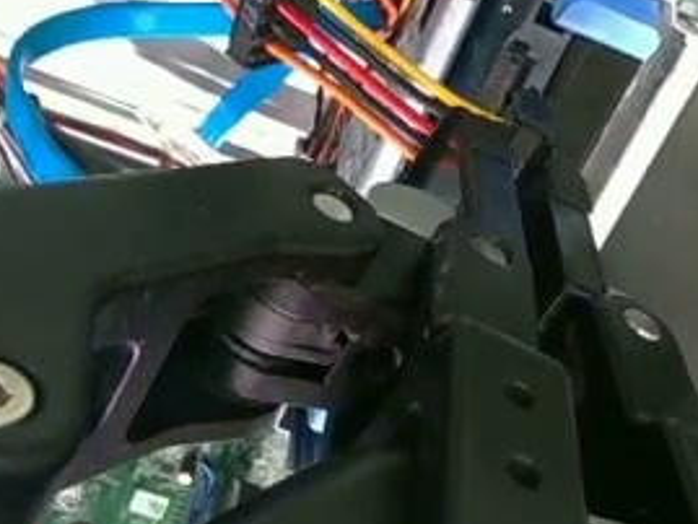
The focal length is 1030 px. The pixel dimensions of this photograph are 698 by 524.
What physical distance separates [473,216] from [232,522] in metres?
0.06

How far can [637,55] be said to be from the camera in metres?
0.16

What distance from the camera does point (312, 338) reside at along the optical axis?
0.11 m

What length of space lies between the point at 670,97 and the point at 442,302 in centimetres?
8.5

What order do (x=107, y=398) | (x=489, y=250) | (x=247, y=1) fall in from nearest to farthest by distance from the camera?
(x=107, y=398), (x=489, y=250), (x=247, y=1)

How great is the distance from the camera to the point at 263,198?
0.11 metres

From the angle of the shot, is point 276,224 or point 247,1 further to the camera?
point 247,1

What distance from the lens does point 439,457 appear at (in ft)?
0.26

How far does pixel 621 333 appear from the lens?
120 mm

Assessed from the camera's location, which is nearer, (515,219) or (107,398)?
(107,398)

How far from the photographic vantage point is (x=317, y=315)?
0.11 m

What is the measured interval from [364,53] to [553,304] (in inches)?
2.10

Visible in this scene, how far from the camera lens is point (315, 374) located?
11.2 cm

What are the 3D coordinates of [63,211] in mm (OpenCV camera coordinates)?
(-25, -4, 91)

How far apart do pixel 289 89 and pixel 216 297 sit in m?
0.24

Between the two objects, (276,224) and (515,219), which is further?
(515,219)

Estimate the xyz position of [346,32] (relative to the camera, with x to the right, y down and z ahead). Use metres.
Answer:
(0.000, -0.035, 0.159)

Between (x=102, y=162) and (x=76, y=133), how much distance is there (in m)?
0.01

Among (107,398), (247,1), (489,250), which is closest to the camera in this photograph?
(107,398)

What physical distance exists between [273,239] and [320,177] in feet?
0.05

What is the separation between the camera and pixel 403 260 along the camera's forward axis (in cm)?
11.9

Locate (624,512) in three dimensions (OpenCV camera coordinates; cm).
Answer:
(2.8, 2.5, 10.3)

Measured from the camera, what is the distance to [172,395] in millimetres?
106
